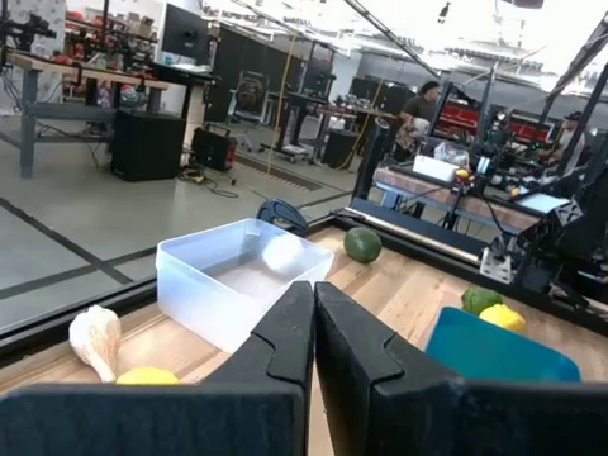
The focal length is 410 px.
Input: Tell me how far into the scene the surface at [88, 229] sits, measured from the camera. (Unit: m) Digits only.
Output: 2.501
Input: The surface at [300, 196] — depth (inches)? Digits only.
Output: 175.9
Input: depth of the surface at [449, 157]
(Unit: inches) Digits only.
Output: 77.8
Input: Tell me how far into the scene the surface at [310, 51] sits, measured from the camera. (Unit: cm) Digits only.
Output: 499.7
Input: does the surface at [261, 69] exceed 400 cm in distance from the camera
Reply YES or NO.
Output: YES
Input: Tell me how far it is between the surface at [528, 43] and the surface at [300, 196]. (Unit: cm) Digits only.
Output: 281.0
